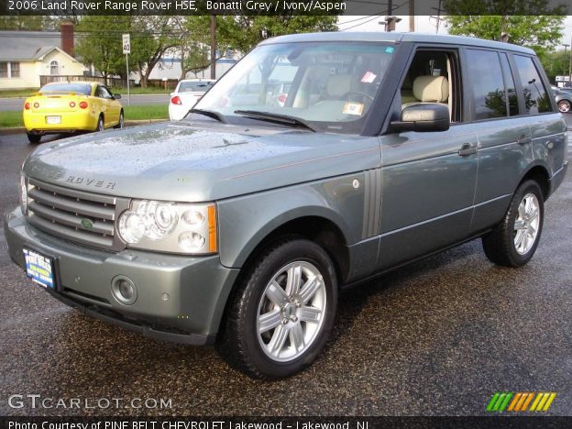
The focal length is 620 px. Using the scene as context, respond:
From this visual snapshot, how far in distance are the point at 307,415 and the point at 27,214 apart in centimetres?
192

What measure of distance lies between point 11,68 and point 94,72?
1363cm

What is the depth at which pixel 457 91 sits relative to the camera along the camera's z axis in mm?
4619

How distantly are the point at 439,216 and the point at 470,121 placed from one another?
0.86 meters

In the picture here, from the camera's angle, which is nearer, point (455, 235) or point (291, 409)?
point (291, 409)

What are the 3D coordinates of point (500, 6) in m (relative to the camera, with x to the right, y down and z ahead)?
(16.37, -15.88, 47.60)

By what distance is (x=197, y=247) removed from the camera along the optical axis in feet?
9.14

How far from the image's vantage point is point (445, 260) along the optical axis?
5.74 meters

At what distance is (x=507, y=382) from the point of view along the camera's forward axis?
3372 millimetres

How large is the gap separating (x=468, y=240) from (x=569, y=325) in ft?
3.21

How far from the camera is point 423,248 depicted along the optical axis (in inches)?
166

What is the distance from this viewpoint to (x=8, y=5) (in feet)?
217

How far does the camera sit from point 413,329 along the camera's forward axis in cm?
407

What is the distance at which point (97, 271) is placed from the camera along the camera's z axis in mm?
2873

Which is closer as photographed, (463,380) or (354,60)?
(463,380)

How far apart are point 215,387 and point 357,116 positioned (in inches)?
70.5

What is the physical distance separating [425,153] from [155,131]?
173 centimetres

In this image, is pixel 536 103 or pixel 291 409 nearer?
pixel 291 409

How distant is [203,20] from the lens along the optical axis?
3982 cm

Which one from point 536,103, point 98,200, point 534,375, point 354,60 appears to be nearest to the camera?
point 98,200

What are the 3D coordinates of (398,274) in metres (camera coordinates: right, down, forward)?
(0.95, 0.51, 5.24)

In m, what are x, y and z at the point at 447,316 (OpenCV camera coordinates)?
(1.12, 0.71, 4.32)

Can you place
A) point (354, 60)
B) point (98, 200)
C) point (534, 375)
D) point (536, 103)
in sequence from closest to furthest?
point (98, 200) < point (534, 375) < point (354, 60) < point (536, 103)
